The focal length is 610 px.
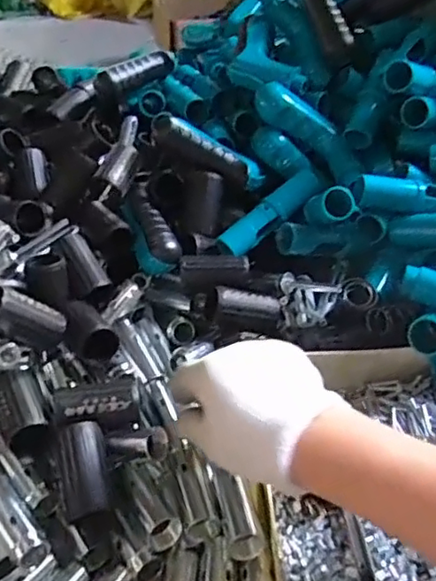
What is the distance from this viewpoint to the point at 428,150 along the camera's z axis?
0.586m

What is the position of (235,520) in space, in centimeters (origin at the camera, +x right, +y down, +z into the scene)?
(1.2, 14.9, 40.7)

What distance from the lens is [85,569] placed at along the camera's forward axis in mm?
414

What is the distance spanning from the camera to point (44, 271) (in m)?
0.526

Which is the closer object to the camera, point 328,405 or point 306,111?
point 328,405

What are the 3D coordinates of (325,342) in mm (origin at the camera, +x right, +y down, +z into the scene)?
(92, 44, 517)

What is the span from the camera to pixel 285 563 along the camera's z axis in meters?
0.387

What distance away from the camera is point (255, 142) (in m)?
0.631

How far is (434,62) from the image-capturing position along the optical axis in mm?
614

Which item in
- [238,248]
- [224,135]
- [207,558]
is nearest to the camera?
[207,558]

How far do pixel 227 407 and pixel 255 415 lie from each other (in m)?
0.021

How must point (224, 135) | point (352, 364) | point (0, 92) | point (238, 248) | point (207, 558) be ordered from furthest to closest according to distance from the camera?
point (0, 92) > point (224, 135) > point (238, 248) > point (352, 364) > point (207, 558)

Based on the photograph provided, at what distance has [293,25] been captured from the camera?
68.8 cm

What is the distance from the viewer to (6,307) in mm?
465

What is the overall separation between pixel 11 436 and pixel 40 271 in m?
0.146

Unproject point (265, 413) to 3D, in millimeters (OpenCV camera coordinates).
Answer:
(28, 71, 357)

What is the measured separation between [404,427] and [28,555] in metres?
0.277

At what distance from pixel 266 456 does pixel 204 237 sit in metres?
0.272

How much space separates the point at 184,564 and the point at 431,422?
0.207 m

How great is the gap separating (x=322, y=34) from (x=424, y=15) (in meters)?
0.111

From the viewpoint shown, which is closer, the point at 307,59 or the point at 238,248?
the point at 238,248

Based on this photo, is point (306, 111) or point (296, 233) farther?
point (306, 111)

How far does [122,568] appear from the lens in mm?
410
